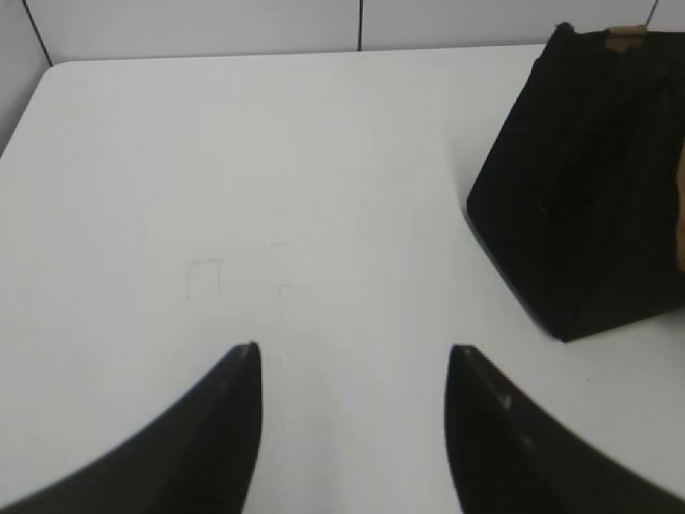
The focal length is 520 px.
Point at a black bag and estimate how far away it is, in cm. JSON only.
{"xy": [572, 208], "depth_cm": 37.7}
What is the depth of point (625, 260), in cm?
36.5
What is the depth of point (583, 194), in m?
0.37
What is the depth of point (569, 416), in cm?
35.7
